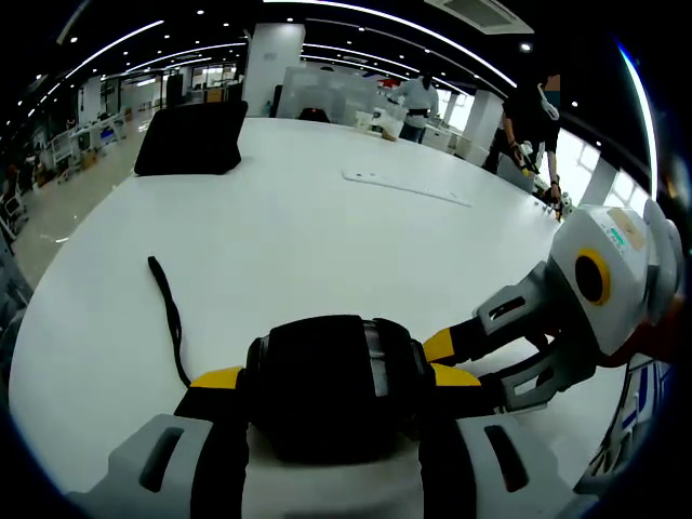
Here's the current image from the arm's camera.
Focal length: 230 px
point (321, 188) farther than point (507, 292) by: 24.2 cm
Euclidean the strap at (169, 315)–point (265, 152): 43.2 cm
which farther the strap at (169, 315) or point (480, 124): point (480, 124)
